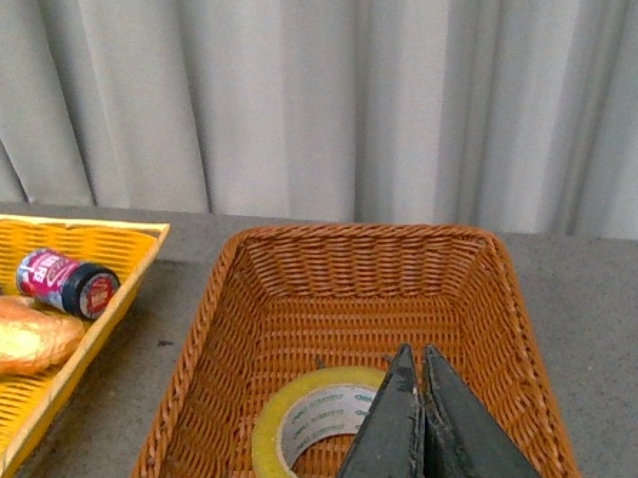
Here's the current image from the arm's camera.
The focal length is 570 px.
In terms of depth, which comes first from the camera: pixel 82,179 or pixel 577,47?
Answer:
pixel 577,47
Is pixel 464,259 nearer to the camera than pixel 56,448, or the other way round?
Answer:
pixel 56,448
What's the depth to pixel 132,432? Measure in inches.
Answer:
16.5
